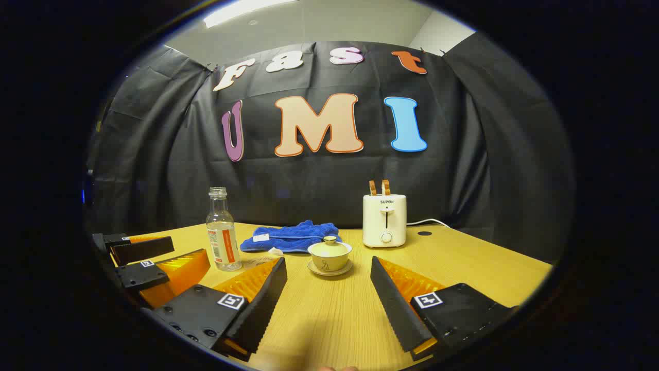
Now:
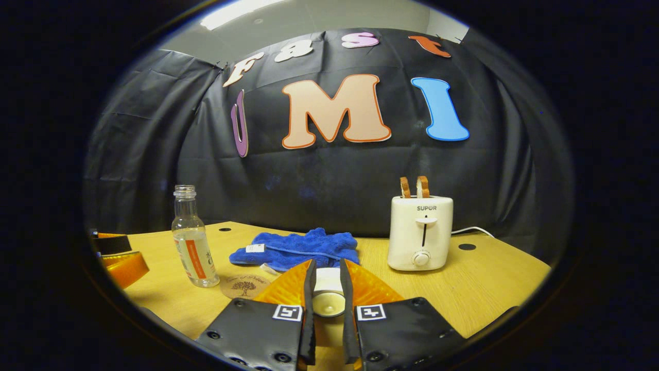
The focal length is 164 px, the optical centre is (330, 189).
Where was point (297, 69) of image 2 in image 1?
[287, 82]
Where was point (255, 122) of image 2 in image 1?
[248, 131]
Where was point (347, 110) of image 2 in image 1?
[329, 126]
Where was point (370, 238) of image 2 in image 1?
[345, 229]
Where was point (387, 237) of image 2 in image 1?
[359, 225]
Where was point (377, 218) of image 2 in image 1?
[350, 213]
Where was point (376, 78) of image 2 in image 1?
[355, 98]
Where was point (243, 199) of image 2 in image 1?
[235, 199]
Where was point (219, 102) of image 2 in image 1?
[208, 106]
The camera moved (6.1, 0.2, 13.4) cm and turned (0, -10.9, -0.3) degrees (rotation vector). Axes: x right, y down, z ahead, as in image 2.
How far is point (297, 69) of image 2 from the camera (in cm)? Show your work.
Match in image 1: (287, 82)
Lens distortion: too large to triangulate
Depth by eye ≈ 54.7 cm
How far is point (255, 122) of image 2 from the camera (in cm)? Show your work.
Match in image 1: (248, 131)
Lens distortion: too large to triangulate
Depth by eye ≈ 60.1 cm
